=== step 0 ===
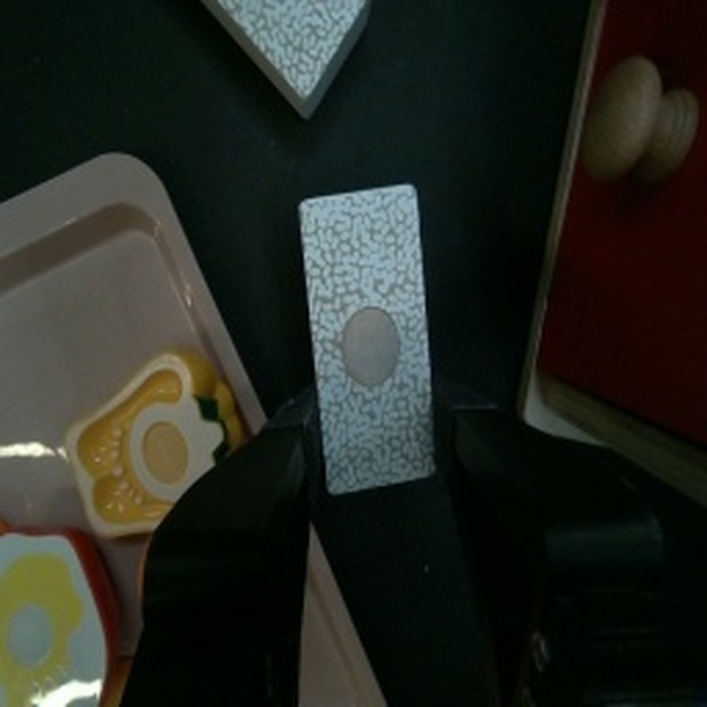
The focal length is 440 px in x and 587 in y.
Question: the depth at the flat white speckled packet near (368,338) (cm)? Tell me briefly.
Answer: About 13 centimetres from the camera.

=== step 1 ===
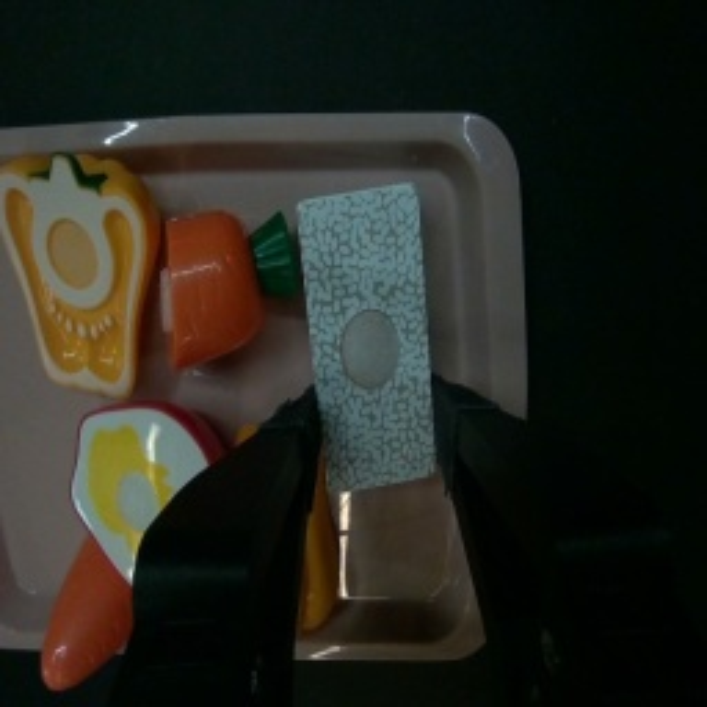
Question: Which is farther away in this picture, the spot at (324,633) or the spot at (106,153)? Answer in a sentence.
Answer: The spot at (324,633) is the more distant one.

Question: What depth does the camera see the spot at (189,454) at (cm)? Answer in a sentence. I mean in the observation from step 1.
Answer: That's 13 centimetres.

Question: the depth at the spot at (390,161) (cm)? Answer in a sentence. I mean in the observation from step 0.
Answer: It's about 17 centimetres away.

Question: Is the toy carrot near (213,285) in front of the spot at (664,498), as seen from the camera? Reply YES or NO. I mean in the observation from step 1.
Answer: YES

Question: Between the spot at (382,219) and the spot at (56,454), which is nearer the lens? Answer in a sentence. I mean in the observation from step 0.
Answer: The spot at (382,219) is closest.

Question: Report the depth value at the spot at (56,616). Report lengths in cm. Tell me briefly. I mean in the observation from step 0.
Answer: Roughly 14 centimetres.

